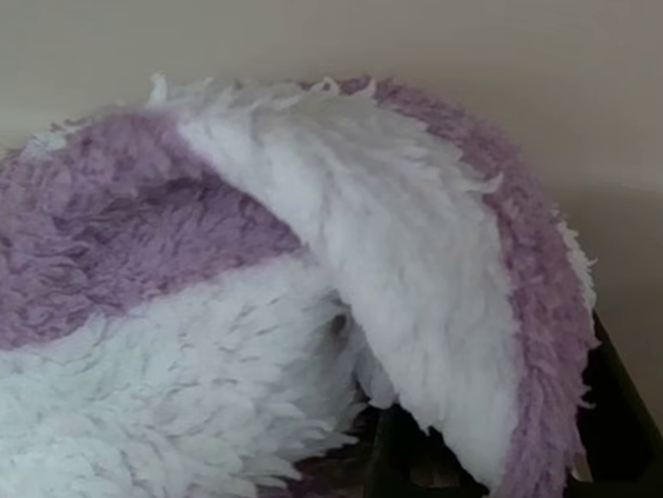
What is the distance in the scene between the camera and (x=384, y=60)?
181 mm

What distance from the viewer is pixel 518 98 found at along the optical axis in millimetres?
168

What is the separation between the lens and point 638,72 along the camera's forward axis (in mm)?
160

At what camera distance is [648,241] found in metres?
0.15

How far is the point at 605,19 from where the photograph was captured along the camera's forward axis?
16.3 cm

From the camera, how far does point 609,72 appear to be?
0.531 feet

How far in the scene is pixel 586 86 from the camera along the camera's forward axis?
0.16 m

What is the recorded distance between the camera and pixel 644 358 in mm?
149

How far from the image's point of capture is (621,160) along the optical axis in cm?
15.8
